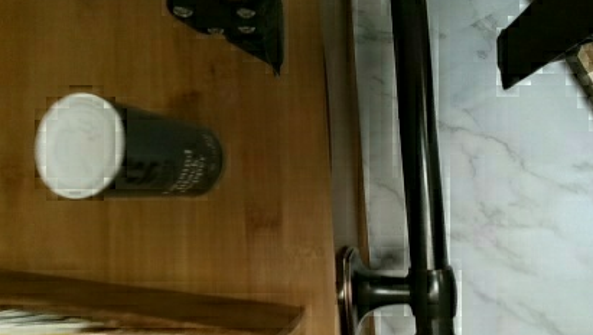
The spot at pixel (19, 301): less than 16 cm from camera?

No

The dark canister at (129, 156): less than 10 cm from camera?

No

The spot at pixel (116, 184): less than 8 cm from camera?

No

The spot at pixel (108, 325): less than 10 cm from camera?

No

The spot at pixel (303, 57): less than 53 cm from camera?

Yes

